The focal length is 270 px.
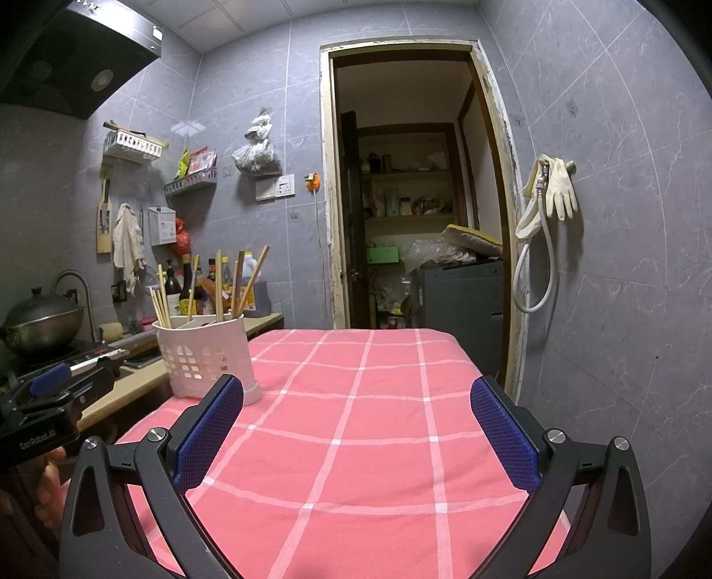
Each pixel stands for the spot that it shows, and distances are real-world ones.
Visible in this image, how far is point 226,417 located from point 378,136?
2526mm

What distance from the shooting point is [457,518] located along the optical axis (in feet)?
0.473

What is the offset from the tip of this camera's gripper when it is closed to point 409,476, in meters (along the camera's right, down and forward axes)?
(0.049, 0.125, 0.075)

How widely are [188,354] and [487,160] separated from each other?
182.9cm

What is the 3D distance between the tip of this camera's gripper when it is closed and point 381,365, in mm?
358

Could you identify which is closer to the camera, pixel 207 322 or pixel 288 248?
pixel 207 322

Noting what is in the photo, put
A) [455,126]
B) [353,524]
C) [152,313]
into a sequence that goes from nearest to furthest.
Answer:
[353,524], [152,313], [455,126]

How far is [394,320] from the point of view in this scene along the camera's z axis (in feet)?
6.568

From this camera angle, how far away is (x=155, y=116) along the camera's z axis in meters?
0.804

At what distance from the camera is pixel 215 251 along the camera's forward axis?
1094 millimetres

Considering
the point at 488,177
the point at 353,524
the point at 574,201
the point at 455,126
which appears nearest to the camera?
the point at 353,524

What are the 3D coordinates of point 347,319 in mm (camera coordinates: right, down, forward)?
(-24, 85, 1074)

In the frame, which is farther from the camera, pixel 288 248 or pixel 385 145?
pixel 385 145

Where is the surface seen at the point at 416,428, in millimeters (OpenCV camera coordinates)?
(73, 152, 286)

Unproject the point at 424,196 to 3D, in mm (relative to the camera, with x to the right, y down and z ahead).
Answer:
(604, -858, 2160)

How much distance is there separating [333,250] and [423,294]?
574 millimetres

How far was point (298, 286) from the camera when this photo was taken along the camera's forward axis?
1055 mm

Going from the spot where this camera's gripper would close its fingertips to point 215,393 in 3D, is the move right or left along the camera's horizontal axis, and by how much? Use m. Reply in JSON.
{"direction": "left", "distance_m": 0.053}

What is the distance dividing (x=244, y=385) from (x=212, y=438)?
31.8 centimetres

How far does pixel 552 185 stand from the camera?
0.617 m

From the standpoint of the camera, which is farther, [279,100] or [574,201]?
[279,100]

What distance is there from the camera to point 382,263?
2.150 metres

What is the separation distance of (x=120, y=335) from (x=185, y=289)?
12.77 inches

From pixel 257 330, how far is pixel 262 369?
16.99 inches

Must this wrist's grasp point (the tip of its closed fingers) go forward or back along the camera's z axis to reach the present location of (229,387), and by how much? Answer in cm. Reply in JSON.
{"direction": "back", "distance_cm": 3.2}

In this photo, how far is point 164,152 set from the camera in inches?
36.55

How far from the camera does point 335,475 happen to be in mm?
219
